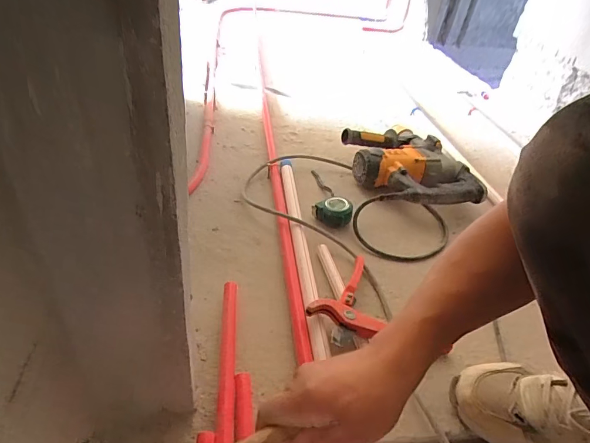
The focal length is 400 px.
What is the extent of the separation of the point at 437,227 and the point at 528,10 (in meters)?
0.975

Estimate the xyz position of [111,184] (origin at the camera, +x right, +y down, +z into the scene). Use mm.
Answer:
(-124, -25, 264)

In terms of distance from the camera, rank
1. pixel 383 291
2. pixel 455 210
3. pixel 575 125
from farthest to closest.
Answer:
pixel 455 210
pixel 383 291
pixel 575 125

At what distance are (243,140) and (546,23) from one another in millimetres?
1053

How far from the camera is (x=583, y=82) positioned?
1.142m

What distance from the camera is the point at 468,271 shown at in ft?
1.315

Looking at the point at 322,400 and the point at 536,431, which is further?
the point at 536,431

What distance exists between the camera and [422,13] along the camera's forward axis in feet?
7.194

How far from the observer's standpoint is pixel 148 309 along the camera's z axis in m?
0.347

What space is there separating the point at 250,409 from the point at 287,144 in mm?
718

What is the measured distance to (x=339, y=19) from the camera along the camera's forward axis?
252.8cm

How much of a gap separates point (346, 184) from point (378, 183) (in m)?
0.083

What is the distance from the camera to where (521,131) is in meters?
1.228

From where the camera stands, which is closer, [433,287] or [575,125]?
[575,125]

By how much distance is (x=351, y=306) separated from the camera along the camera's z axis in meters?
0.588

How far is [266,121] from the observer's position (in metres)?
1.141

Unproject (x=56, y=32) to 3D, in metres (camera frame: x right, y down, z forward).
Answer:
(-0.128, -0.101, 0.208)

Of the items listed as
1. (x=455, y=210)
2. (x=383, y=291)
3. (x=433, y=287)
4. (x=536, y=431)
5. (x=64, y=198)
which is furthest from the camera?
(x=455, y=210)

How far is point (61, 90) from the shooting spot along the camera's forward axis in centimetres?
22.5

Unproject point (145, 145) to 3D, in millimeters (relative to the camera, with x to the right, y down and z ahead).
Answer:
(-95, -48, 249)

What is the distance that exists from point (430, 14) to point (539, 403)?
2.070 m

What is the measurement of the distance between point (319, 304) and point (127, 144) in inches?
14.85
